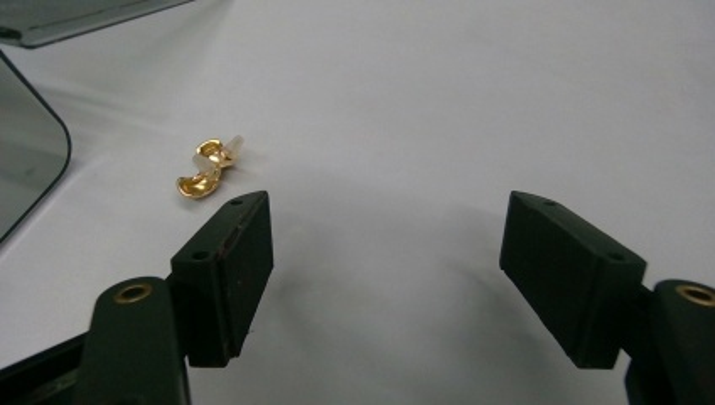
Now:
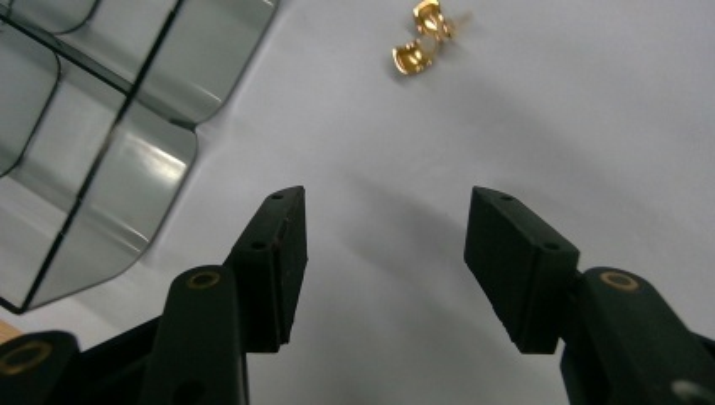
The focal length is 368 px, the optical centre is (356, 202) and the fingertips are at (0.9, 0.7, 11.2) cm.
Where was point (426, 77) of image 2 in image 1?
[214, 199]
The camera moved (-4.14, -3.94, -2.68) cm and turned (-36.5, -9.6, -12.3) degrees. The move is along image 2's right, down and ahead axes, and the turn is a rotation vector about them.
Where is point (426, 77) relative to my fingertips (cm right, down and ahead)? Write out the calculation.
Match in image 1: (214, 199)
Lens distortion: small
Without the rotation = (214, 199) rotated by (36.5, 9.6, 12.3) degrees = (288, -99)
Parallax in y = -99 - 77 = -176 px
Pixels from centre = -99 - 202 = -301 px
Depth = (focal length · move down - pixels from centre · move ahead) / parallax = (368 · (-3.94) - (-301) · (-2.68)) / (-176) = (-1449.92 - 806.68) / (-176) = -2256.6 / (-176) = 12.8 cm
Right of the camera = (x - centre x) · depth / focal length = (426 - 356) · 12.8 / 368 = 2.4 cm
Down from the camera = (y - centre y) · depth / focal length = (77 - 202) · 12.8 / 368 = -4.3 cm
From the fingertips = (right, down, depth) - fingertips = (2.4, -4.3, 12.8) - (0.9, 0.7, 11.2) = (1.5, -5.0, 1.6) cm
Would closing now pinch that exact spot? no
